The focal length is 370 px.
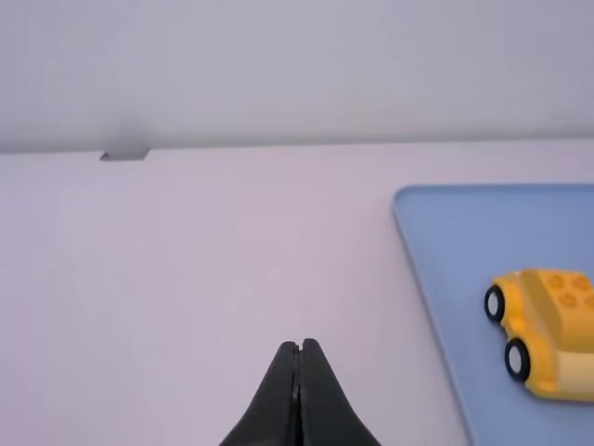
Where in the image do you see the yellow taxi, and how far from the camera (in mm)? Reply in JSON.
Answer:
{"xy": [556, 325], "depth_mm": 228}

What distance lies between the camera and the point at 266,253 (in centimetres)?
36.0

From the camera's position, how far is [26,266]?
350 millimetres

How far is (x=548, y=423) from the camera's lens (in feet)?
0.753

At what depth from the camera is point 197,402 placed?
24.5 cm

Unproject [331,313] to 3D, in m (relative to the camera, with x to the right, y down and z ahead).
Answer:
(0.028, 0.071, 0.301)

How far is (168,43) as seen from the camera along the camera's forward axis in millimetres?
476

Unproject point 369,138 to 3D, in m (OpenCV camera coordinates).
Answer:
(0.111, -0.137, 0.566)

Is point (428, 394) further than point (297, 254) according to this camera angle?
No

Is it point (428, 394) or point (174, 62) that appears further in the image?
point (174, 62)

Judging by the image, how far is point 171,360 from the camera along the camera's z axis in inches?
10.66

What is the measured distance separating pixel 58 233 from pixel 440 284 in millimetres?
392

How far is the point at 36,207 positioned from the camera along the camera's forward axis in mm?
426

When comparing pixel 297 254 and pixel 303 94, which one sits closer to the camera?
pixel 297 254

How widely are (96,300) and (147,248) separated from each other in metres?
0.071

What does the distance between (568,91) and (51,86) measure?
0.742 metres

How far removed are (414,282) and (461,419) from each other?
12.0 centimetres

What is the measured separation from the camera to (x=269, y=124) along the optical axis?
1.795ft
